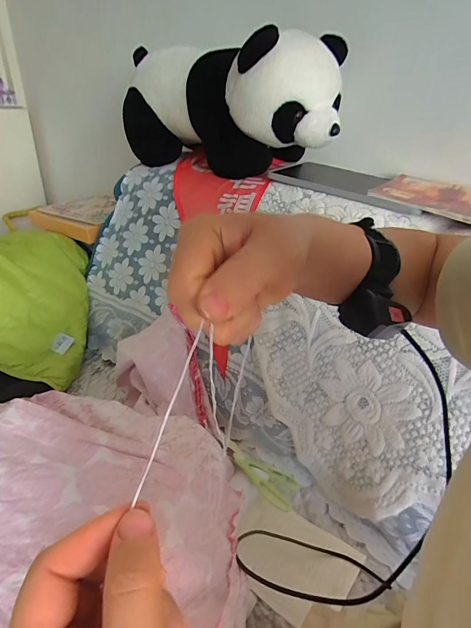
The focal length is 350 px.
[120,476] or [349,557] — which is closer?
[120,476]

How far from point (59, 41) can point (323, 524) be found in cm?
166.4

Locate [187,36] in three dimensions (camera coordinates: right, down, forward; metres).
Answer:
(-0.127, -0.743, 0.938)

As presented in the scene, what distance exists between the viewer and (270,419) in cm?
61.8

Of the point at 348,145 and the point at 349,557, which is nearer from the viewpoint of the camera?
the point at 349,557

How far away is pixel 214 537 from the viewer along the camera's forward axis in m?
0.413

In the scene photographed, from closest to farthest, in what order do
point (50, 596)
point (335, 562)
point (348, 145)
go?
point (50, 596), point (335, 562), point (348, 145)

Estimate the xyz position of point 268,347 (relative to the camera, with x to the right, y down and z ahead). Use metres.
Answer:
(0.057, 0.058, 0.609)

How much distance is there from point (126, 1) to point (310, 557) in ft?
4.552

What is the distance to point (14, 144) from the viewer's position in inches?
65.19

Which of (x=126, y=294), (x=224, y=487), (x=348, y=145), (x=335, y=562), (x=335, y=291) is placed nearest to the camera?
(x=335, y=291)

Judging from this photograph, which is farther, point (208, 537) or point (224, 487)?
point (224, 487)

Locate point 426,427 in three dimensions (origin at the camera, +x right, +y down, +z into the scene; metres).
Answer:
(0.263, 0.155, 0.480)

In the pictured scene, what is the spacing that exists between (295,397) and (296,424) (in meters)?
0.045

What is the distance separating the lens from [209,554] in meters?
0.392

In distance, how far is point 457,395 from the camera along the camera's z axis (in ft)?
1.526

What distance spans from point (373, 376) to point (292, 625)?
0.348 metres

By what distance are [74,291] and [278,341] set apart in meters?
0.547

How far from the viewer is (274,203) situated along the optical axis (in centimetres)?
63.3

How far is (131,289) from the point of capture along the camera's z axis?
2.680 ft

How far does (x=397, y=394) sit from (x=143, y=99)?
792 millimetres

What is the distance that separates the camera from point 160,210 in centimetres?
78.9

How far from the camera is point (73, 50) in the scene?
1.250 m
